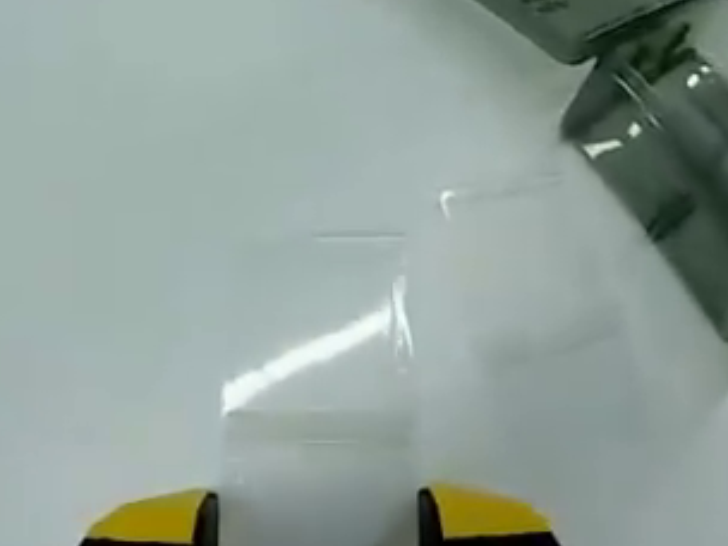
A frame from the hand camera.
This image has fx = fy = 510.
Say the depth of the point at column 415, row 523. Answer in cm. 12.4 centimeters
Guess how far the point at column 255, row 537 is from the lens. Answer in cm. 11.7 centimeters
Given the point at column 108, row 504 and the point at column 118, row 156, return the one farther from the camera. The point at column 118, row 156
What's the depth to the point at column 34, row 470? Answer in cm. 11.2 centimeters
